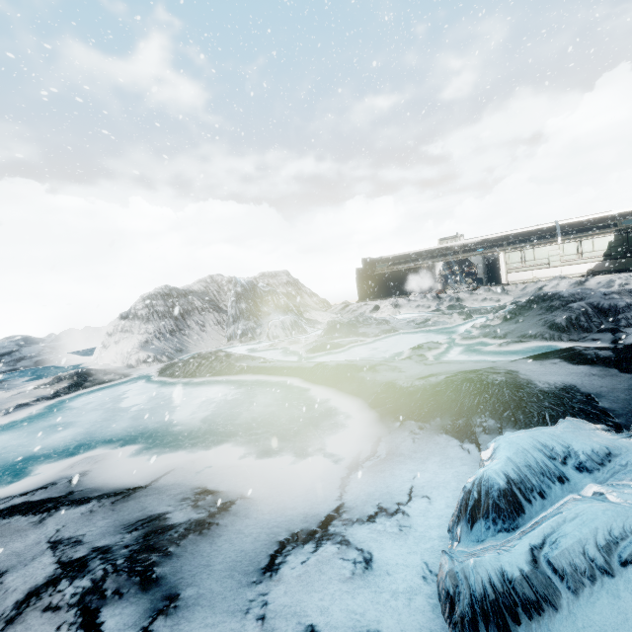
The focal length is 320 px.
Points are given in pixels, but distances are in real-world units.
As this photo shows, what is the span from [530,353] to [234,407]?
395 inches

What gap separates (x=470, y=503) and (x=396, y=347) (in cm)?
1207

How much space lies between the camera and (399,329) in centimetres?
1816

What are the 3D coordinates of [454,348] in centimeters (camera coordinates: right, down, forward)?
(574, 133, 1306)

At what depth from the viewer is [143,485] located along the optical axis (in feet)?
18.6

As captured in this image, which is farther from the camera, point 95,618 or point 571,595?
point 95,618

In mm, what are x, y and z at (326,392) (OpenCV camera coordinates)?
(308, 2274, 9391)

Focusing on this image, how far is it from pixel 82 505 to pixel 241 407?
514cm

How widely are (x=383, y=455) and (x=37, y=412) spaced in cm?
1388

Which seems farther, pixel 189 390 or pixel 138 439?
pixel 189 390

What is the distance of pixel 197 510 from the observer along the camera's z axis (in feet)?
15.0

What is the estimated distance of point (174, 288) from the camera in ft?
85.4

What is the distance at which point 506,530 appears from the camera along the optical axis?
3.16 meters

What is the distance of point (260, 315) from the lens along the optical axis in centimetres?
2616

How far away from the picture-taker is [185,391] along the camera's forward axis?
41.7 feet

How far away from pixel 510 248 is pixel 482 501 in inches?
1131

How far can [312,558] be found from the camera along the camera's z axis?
11.0 feet

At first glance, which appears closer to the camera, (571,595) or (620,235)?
(571,595)

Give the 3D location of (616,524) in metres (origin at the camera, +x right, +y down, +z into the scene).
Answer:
(2.52, 1.75, 2.65)

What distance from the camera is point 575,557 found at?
254 centimetres

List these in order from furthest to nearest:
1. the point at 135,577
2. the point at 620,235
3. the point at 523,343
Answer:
the point at 620,235
the point at 523,343
the point at 135,577

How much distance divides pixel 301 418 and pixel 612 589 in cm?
650

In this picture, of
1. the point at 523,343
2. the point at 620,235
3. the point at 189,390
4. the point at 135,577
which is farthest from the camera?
the point at 620,235
